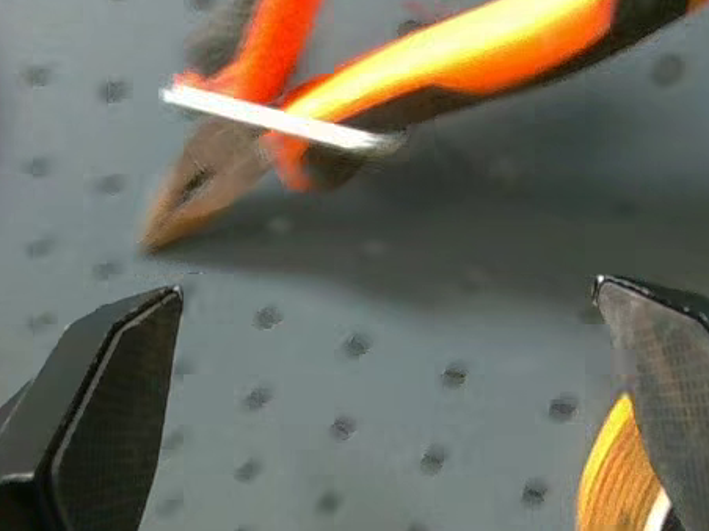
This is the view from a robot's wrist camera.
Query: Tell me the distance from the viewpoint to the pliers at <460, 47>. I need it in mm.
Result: 87
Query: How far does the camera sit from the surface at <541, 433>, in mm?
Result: 143
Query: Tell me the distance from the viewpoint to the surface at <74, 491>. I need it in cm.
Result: 6.4
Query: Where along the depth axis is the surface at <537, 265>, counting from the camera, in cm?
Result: 13.2
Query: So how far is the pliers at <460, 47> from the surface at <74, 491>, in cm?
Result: 7.4
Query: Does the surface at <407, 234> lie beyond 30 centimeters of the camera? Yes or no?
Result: No.
